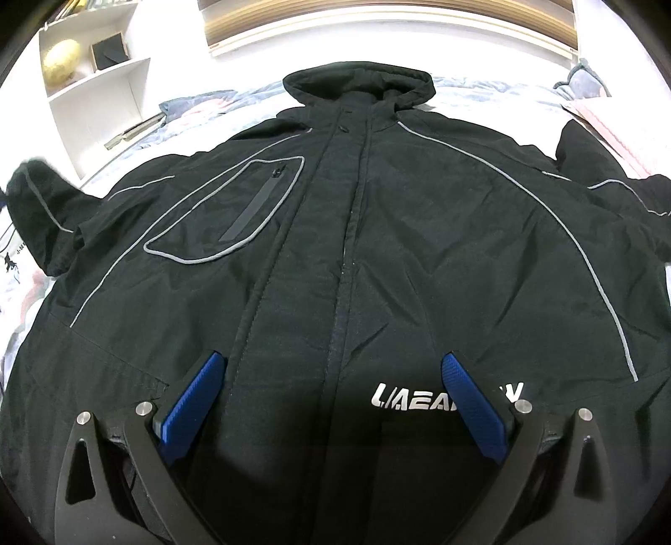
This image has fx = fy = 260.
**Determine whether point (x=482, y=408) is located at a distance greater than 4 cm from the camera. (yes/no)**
yes

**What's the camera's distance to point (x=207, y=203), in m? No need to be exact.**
Somewhere near 0.21 m.

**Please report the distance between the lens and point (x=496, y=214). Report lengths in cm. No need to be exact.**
Looks like 14 cm.

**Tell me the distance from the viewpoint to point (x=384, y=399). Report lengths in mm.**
Maybe 87 mm.

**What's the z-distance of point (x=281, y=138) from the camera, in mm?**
Depth: 290 mm.

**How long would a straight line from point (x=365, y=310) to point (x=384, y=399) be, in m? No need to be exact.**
Straight line: 0.04 m.

